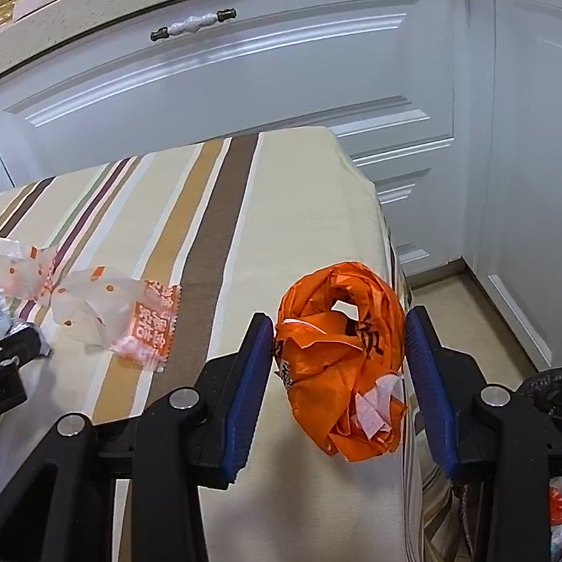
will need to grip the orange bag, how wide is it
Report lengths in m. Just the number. 0.036
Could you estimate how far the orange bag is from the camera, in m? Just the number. 0.102
